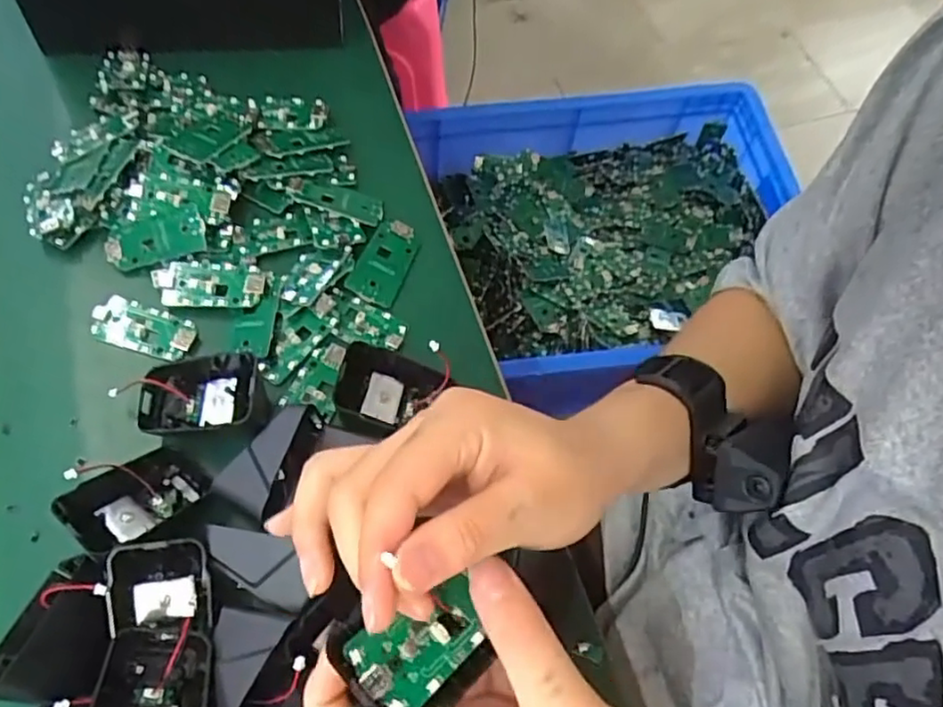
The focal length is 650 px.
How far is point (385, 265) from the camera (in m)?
0.42
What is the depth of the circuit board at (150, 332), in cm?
39.5
